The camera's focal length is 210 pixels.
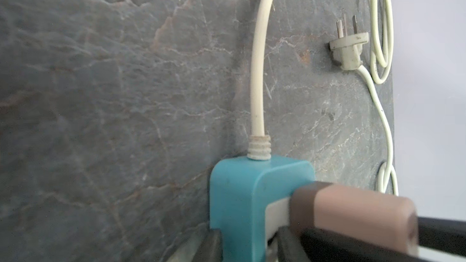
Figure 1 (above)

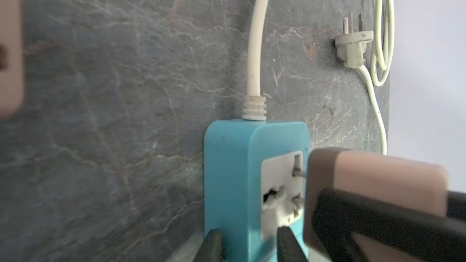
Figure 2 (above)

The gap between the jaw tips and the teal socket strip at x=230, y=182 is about 0.026 m.
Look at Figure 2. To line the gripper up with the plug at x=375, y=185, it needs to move 0.045 m to the right.
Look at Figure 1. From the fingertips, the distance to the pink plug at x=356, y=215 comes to 0.048 m.
